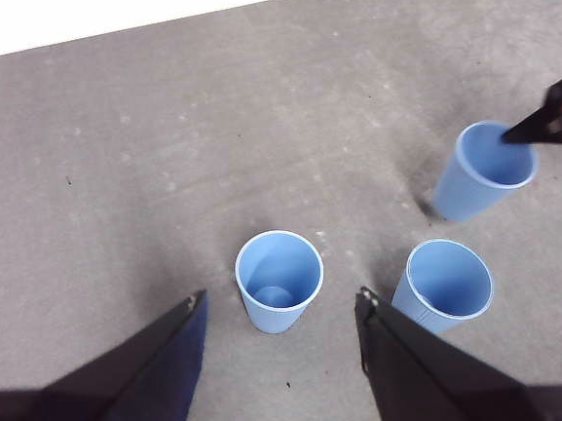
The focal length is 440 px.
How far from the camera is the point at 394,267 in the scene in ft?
1.799

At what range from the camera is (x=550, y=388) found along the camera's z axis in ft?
0.189

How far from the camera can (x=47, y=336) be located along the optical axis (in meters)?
0.473

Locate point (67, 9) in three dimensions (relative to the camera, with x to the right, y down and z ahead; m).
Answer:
(-0.331, -0.313, 0.694)

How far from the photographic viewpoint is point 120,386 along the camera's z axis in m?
0.079

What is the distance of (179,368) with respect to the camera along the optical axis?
4.20 inches

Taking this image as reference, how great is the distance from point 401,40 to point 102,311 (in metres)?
0.666

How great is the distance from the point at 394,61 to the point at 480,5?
0.905 ft

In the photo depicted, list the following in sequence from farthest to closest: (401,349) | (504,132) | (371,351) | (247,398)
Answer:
1. (504,132)
2. (247,398)
3. (371,351)
4. (401,349)

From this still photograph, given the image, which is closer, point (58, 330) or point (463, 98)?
point (58, 330)

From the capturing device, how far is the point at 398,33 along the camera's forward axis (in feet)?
2.668

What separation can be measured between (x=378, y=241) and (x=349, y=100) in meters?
0.256

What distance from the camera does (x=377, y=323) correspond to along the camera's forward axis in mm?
111

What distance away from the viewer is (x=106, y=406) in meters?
0.073

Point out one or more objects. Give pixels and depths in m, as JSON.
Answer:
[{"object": "carried cup", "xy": [490, 170], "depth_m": 0.536}]

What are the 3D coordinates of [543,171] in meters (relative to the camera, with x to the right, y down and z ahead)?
(0.387, -0.058, 0.653)

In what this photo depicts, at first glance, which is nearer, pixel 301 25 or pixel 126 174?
pixel 126 174

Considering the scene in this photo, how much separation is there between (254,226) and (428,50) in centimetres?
48.1
